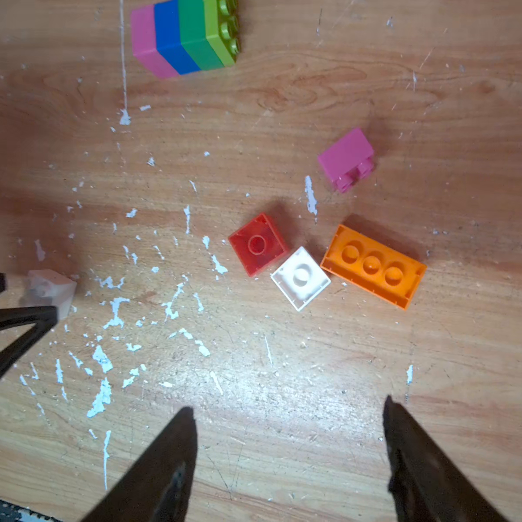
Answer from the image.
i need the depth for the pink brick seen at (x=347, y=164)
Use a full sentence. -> The distance between the lens and the pink brick seen at (x=347, y=164) is 186 mm.
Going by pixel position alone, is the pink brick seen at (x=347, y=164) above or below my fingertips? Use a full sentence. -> In the image, the pink brick seen at (x=347, y=164) is above the fingertips.
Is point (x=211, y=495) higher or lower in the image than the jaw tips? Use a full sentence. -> In the image, point (x=211, y=495) appears lower than the jaw tips.
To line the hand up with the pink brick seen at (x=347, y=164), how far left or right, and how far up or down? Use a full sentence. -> For the TCP to aim directly at the pink brick seen at (x=347, y=164), the required in-plane correction is 34 mm to the right and 53 mm up.
